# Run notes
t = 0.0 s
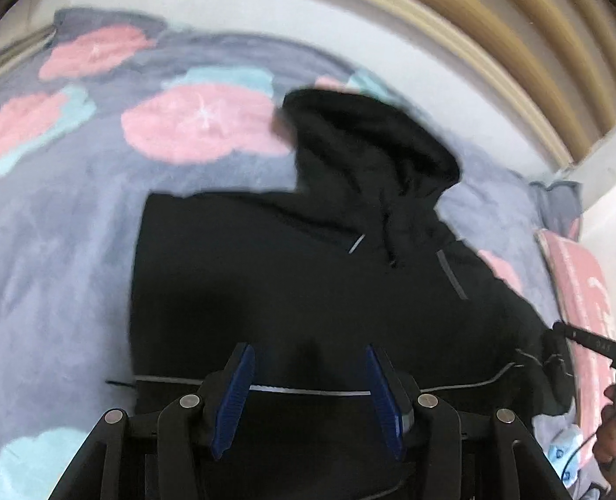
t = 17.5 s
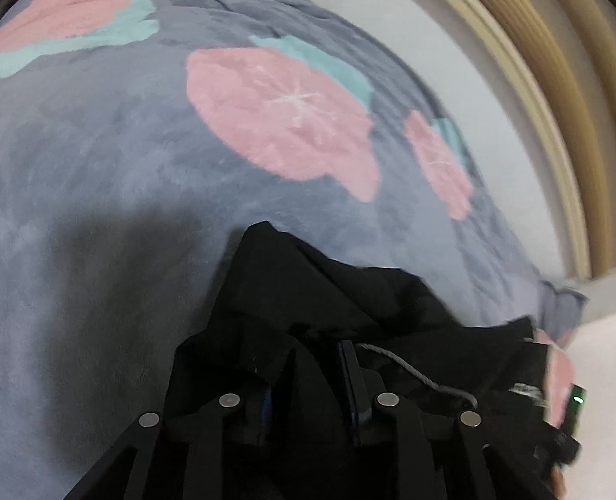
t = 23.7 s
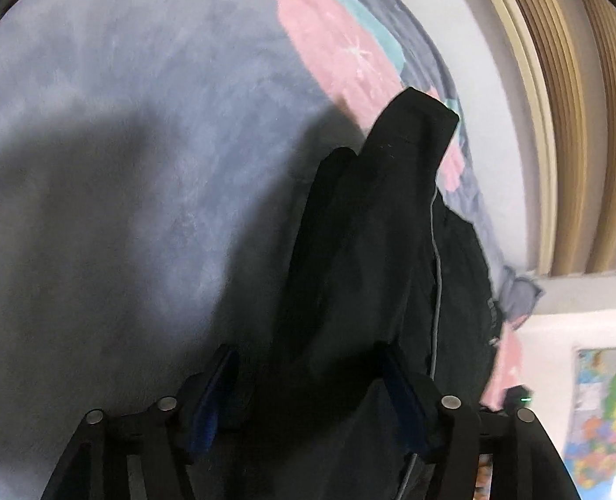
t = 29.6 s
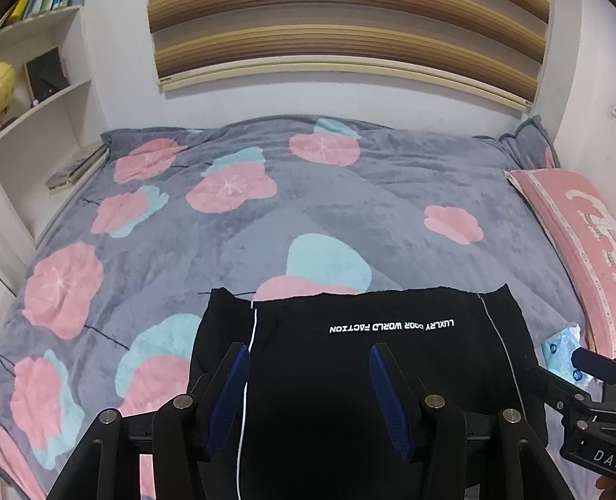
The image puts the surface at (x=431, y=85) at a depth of 77.0 cm.
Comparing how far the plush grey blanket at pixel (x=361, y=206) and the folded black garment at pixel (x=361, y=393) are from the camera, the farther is the plush grey blanket.
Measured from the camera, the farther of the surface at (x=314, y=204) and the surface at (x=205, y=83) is the surface at (x=205, y=83).
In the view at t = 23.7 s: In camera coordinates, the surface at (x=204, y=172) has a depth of 12.2 cm.
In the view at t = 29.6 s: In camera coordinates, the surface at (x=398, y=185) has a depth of 70.2 cm.
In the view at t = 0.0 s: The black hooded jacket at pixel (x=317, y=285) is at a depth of 19.3 cm.
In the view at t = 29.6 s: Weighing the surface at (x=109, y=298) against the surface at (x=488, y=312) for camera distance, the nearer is the surface at (x=488, y=312).
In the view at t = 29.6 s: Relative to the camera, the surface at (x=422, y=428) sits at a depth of 6.2 cm.
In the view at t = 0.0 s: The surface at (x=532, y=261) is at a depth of 52.8 cm.
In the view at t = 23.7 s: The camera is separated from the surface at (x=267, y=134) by 15.2 cm.
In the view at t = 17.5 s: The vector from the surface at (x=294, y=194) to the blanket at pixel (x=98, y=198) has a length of 13.5 cm.
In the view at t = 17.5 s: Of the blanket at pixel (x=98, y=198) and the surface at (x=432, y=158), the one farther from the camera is the surface at (x=432, y=158).
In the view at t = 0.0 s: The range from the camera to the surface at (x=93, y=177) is 18.4 cm.
